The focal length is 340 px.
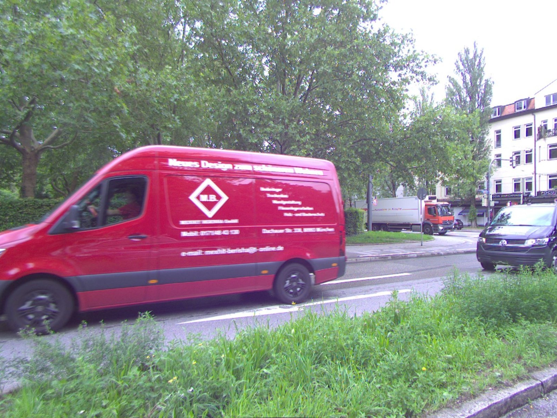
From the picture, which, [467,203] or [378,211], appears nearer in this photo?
[378,211]

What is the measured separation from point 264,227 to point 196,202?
1.19 metres

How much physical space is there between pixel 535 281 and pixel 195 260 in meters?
4.77

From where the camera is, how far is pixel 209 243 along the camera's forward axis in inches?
208

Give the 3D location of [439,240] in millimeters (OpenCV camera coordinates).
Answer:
(9222, 1709, 19416)

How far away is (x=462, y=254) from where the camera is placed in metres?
13.9

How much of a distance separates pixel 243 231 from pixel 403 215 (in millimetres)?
31775

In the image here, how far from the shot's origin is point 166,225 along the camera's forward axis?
5.03m

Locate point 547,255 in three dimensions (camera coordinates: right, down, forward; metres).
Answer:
(7.18, 1.20, 9.00)

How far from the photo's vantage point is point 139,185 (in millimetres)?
5009

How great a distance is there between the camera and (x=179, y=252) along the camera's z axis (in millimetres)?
5077

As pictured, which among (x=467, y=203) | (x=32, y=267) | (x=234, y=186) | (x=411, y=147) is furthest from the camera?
(x=467, y=203)

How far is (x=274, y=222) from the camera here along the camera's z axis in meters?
5.90

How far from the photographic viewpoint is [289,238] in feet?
19.4

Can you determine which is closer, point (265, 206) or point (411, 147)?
point (265, 206)

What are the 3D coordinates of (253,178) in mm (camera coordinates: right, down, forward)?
(-425, -489, 5767)

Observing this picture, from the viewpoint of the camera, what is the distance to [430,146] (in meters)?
18.0

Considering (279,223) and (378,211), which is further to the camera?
(378,211)

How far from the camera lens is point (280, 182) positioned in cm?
600

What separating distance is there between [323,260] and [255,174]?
2063mm

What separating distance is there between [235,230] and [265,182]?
3.14 ft

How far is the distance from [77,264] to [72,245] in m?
0.25

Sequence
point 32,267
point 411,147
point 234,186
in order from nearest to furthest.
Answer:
point 32,267 → point 234,186 → point 411,147
